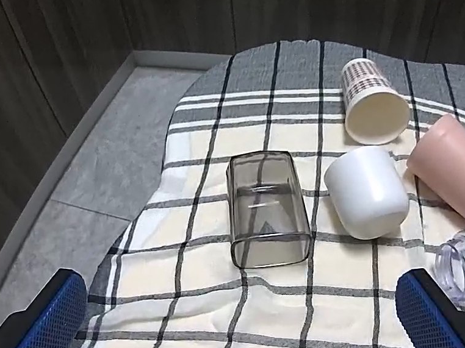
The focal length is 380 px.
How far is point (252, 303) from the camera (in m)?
0.299
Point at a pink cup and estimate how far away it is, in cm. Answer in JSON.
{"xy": [459, 177], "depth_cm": 31.0}
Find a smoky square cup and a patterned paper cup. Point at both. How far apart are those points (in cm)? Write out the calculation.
Smoky square cup: pixel (266, 209), depth ≈ 35.9 cm
Patterned paper cup: pixel (370, 109), depth ≈ 37.5 cm
Offset across the image ≈ 15.1 cm
Depth offset = 37.5 − 35.9 = 1.6 cm
Total distance = √(offset across the image² + depth offset²) = √(15.1² + 1.6²) = 15.2 cm
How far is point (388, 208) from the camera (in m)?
0.293
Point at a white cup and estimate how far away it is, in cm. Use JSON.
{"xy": [365, 191], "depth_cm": 30.1}
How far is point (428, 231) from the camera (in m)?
0.333
